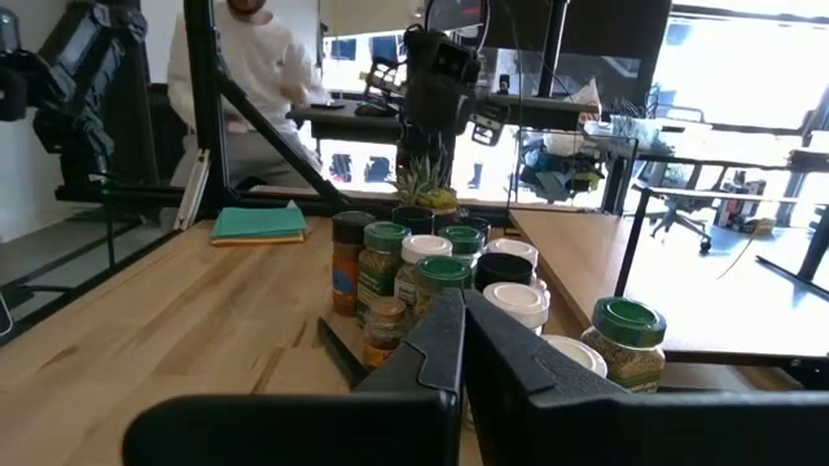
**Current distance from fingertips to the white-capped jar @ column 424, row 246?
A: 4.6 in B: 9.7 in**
B: 9.7 in

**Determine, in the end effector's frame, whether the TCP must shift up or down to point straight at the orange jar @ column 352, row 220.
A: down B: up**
A: down

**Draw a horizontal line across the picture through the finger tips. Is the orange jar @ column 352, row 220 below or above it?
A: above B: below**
A: above

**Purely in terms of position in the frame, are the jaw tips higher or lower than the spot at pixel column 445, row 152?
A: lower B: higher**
A: lower

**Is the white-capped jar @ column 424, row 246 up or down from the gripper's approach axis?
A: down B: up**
A: down

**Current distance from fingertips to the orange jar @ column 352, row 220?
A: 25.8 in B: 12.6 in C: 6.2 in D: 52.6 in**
B: 12.6 in

